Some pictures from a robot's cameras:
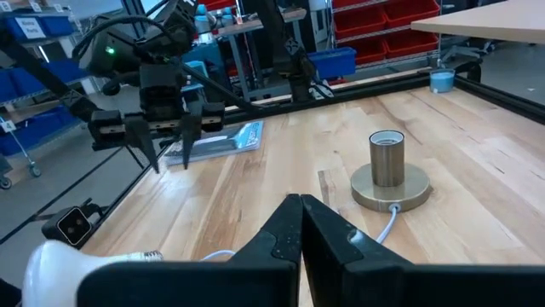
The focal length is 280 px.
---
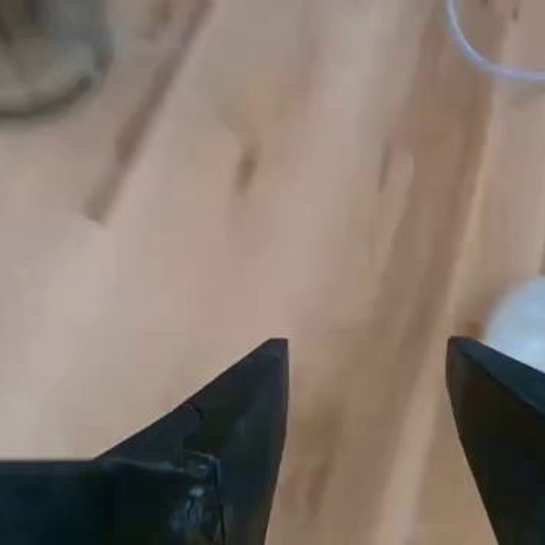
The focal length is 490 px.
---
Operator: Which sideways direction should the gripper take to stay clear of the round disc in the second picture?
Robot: Right.
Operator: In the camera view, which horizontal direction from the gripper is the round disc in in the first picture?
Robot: Right.
